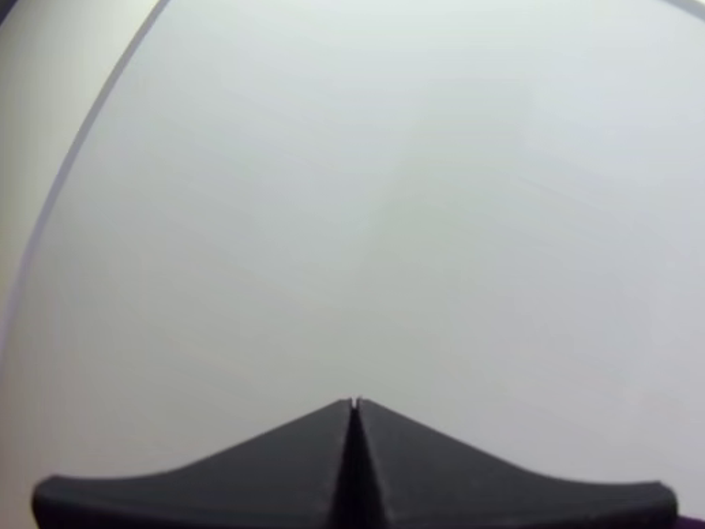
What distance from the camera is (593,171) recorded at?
50.3 centimetres

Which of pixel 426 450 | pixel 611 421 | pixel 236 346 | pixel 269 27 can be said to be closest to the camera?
pixel 426 450

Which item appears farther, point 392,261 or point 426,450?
point 392,261

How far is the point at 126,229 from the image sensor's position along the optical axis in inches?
23.87

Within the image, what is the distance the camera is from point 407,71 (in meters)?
0.583

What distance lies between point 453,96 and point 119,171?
1.598 ft

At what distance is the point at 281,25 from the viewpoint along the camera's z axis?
0.646 m

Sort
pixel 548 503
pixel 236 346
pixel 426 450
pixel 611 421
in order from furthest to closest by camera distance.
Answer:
pixel 236 346, pixel 611 421, pixel 426 450, pixel 548 503

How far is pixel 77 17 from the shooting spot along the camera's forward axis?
78.5cm

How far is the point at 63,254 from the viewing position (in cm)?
62.3

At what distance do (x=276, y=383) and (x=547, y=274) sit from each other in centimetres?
32.5

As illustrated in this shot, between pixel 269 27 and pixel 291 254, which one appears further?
pixel 269 27

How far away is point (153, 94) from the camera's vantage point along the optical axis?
0.662 metres

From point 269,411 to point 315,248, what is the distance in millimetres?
193

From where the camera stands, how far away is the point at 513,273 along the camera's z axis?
1.620ft

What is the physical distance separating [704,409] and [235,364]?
55.6 centimetres

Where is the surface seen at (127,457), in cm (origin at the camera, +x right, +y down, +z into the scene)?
(-29.1, 24.6, 52.1)

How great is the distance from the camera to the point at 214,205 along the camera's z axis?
0.586 metres

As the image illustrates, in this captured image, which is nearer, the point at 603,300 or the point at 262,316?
the point at 603,300

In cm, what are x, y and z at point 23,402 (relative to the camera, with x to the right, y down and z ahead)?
(-50.9, 20.7, 57.5)

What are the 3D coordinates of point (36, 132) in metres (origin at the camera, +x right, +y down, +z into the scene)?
(-0.589, -0.255, 0.712)

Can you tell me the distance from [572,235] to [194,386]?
1.557 feet

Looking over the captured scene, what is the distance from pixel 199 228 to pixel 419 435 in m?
0.553
